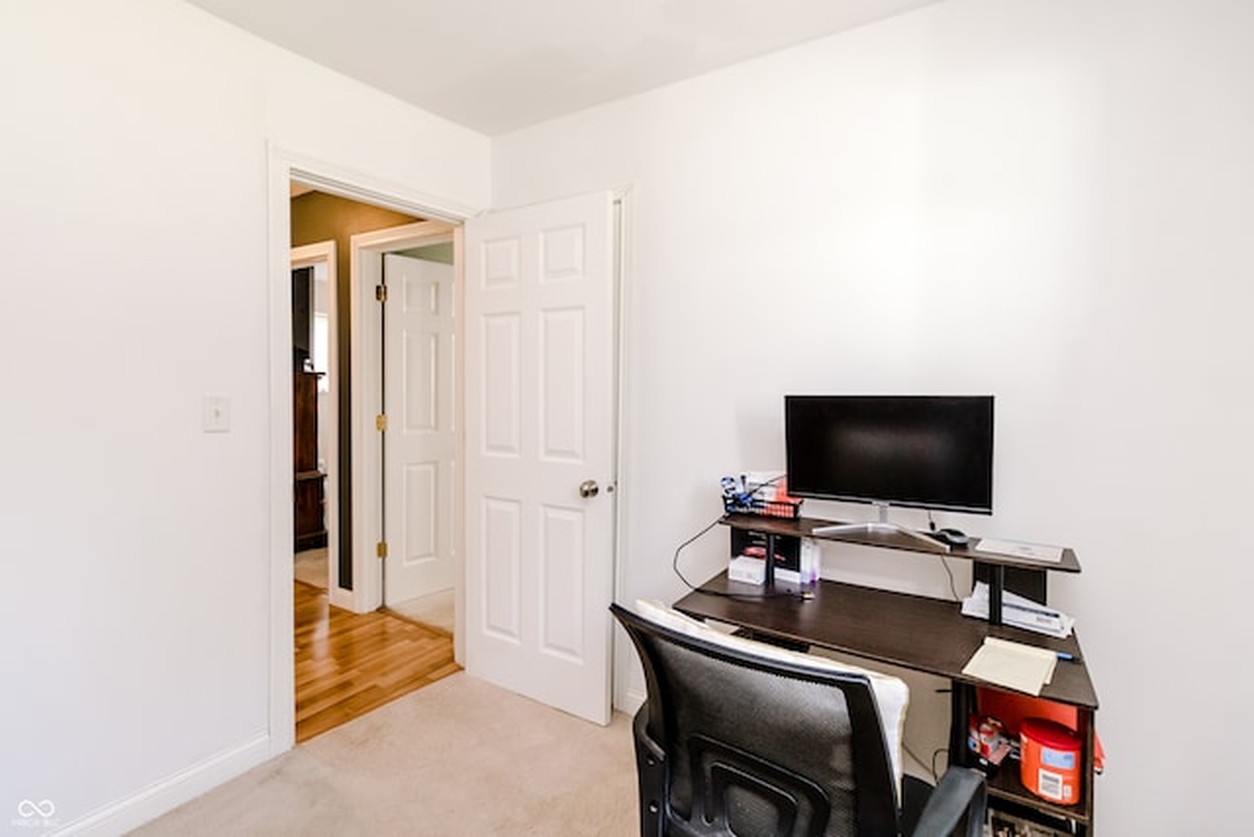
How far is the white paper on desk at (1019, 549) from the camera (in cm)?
163.7
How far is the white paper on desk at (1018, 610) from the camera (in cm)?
162.0
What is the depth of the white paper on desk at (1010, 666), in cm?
138.3
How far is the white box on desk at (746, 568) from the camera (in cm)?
201.2
